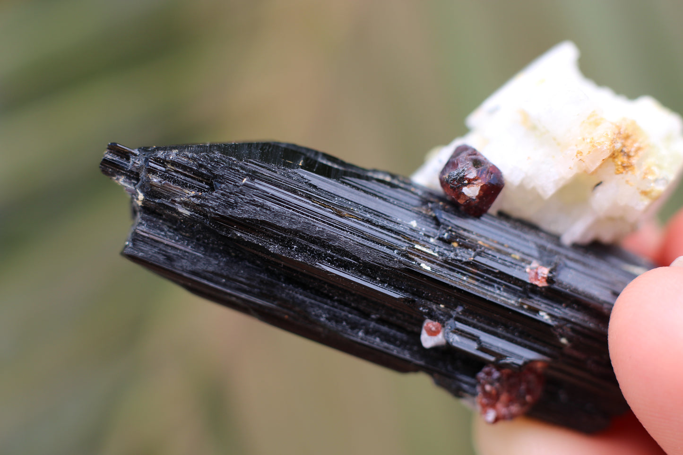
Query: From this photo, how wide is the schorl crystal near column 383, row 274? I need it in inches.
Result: 0.6 inches
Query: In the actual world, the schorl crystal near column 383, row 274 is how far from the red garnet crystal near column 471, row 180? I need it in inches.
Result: 0.5 inches
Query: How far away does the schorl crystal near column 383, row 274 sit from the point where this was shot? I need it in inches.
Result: 1.8 inches
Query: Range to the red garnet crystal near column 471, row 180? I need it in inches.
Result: 1.8 inches
